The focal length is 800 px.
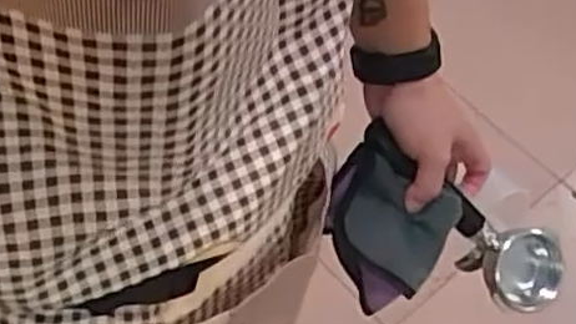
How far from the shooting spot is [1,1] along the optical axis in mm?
244

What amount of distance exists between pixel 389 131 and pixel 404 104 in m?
0.027

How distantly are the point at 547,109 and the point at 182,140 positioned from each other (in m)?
1.810

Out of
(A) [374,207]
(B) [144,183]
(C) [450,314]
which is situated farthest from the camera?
(C) [450,314]

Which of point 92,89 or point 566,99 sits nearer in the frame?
point 92,89

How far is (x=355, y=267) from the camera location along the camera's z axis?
0.682 meters

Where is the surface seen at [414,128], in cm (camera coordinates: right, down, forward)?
(9.8, -2.6, 62.5)

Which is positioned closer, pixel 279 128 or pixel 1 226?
pixel 1 226

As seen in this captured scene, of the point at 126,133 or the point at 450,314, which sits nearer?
the point at 126,133

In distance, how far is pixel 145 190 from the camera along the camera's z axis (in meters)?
0.340

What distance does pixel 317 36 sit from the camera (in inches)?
15.48

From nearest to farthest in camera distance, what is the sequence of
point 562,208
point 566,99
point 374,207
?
point 374,207 → point 562,208 → point 566,99

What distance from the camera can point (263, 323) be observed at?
1.762 ft

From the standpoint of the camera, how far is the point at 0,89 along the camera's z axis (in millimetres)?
285

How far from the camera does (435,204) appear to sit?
66.3cm

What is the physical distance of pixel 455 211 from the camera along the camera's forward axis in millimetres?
658

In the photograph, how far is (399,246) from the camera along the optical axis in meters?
0.658

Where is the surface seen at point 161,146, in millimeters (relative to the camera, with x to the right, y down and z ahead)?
(-50, -6, 310)

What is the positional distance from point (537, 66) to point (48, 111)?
191.9cm

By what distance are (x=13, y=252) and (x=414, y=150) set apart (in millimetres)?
368

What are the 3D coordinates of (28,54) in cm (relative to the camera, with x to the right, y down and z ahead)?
(-8.7, -3.6, 26.3)

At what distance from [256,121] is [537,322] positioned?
116.4 cm

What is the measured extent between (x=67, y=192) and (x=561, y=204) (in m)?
1.476
